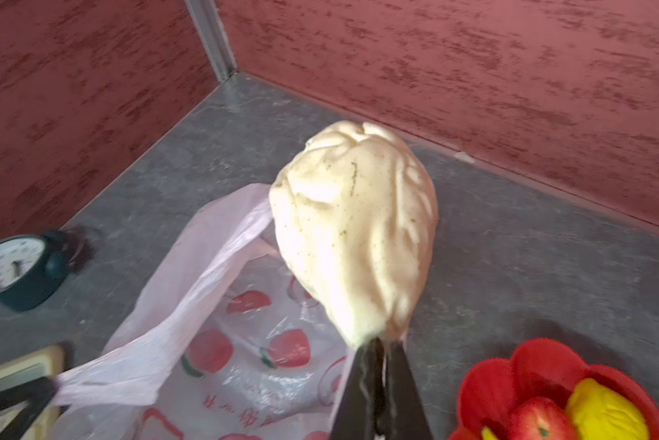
Side to side, the width of the beige lumpy fruit at pixel [353, 202] is about 2.1 inches.
Between the yellow round fruit at pixel [609, 420] and the red flower-shaped dish, the greater distance from the camera belongs to the red flower-shaped dish.
